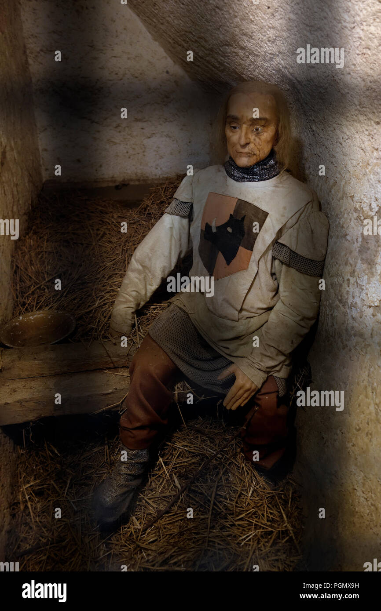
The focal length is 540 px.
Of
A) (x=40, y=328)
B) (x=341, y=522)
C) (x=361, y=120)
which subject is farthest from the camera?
(x=40, y=328)

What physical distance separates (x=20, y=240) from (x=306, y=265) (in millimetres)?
1270

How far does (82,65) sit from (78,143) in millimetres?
344

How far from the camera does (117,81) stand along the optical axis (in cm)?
245

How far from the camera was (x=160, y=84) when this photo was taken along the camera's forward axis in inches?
95.7

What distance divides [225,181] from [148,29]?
3.51 feet

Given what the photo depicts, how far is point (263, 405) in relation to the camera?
174cm

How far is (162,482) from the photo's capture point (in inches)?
78.5

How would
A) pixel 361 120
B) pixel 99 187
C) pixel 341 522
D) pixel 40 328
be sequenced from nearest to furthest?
1. pixel 361 120
2. pixel 341 522
3. pixel 40 328
4. pixel 99 187

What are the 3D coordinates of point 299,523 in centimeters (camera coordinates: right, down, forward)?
(38, 77, 191)

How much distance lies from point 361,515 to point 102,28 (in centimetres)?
217

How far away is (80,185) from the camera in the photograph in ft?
8.48

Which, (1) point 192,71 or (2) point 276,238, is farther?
(1) point 192,71

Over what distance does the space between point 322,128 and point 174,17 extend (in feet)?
2.88

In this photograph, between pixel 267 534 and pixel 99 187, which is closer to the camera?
pixel 267 534

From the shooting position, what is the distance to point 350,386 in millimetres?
1595

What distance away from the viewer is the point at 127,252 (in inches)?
89.7

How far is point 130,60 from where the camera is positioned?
7.95 feet

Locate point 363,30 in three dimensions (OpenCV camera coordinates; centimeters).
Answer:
(41, -66, 130)

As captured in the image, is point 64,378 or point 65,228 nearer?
point 64,378

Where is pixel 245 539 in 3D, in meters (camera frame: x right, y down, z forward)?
(0.19, 0.81, 1.87)

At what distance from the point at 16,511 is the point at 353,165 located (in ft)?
5.51

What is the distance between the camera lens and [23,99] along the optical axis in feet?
7.65
